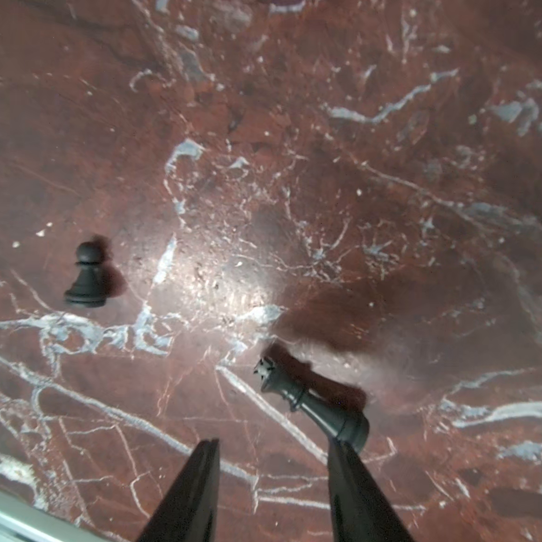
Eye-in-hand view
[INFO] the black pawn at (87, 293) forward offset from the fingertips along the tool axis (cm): 5
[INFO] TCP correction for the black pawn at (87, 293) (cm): left by 7, up by 3
